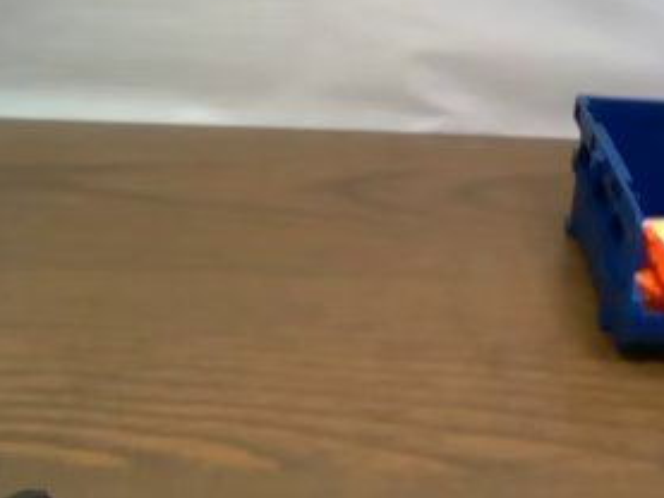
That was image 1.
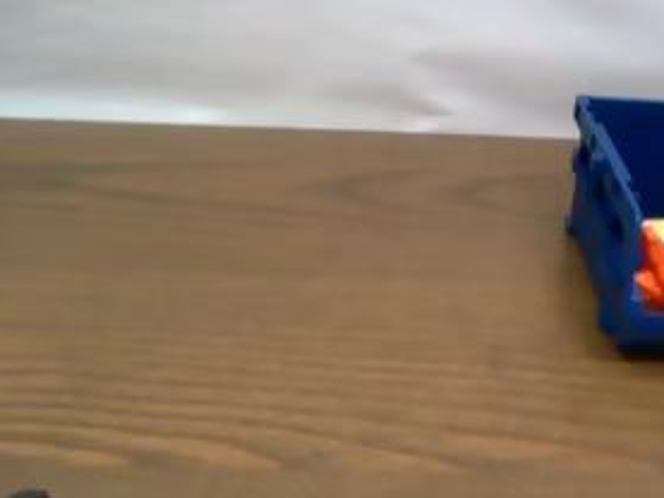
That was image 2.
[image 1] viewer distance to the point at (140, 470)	0.33 m.
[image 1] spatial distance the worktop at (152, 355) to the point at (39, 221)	0.16 m.
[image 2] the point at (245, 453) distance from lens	0.33 m.
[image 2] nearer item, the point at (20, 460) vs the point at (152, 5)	The point at (20, 460).
